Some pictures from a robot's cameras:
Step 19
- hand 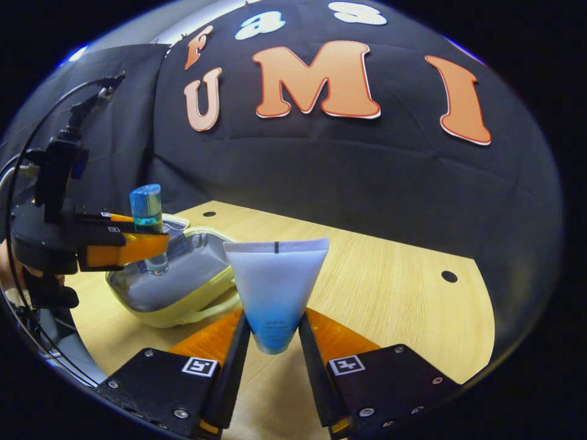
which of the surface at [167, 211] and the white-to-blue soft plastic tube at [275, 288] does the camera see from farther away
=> surface at [167, 211]
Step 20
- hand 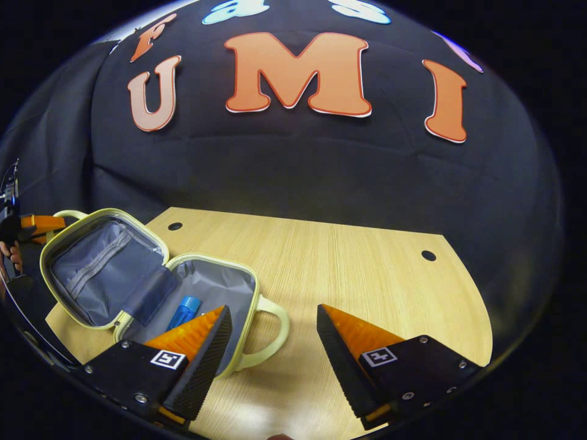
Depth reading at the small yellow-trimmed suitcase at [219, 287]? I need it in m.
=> 0.374
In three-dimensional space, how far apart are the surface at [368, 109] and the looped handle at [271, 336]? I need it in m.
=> 0.576
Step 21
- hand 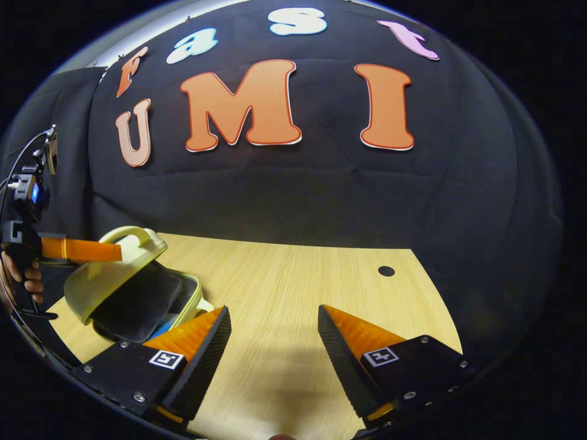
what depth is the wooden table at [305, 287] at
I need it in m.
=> 0.487
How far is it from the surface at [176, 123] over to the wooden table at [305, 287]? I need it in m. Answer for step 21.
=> 0.691
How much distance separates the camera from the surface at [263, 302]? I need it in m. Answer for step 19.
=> 0.099
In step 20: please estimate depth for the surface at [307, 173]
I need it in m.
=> 0.528
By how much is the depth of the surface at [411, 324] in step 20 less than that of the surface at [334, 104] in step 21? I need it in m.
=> 0.115
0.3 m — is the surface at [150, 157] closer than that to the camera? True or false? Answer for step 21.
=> False.
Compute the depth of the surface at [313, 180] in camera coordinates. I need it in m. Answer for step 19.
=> 0.582
